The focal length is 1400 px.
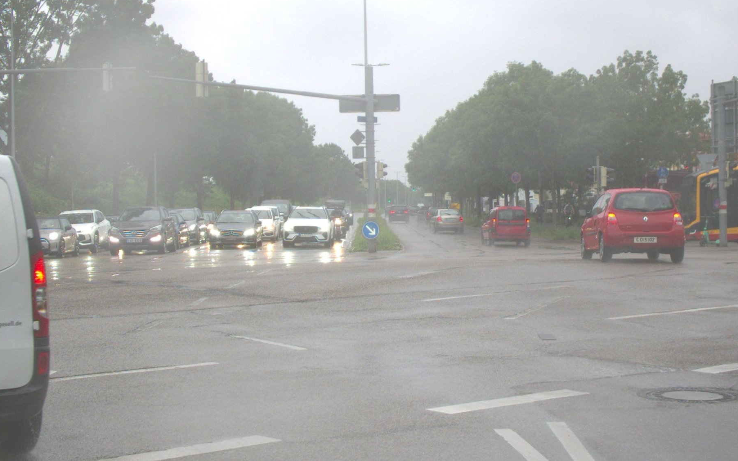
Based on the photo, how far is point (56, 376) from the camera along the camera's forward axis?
7.32 metres

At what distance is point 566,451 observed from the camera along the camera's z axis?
855 centimetres

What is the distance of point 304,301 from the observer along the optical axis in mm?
18450

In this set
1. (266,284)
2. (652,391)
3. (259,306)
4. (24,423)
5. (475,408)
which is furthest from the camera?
(266,284)

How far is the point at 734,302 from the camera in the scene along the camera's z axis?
17948 millimetres

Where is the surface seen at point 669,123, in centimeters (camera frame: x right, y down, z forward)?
(1568, -551, 7286)

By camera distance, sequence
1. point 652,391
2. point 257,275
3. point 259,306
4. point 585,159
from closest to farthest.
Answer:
point 652,391 < point 259,306 < point 257,275 < point 585,159

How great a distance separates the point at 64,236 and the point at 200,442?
6.54 feet

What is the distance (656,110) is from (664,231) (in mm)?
48342

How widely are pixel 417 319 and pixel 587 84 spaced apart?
5583 cm

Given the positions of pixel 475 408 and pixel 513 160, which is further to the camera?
pixel 513 160

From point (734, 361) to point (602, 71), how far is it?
216 feet

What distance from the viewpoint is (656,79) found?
75.9m

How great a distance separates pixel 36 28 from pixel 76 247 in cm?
5470

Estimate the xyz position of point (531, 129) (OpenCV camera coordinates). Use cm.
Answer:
(810, -501, 6972)

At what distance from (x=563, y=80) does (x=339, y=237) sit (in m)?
20.0

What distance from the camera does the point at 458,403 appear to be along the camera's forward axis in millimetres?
10386

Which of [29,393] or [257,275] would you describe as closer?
[29,393]

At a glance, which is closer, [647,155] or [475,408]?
[475,408]

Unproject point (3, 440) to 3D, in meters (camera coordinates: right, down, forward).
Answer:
(-1.90, 1.09, 7.30)

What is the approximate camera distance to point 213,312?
1731 cm

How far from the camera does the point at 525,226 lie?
183 ft

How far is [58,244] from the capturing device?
7249 millimetres
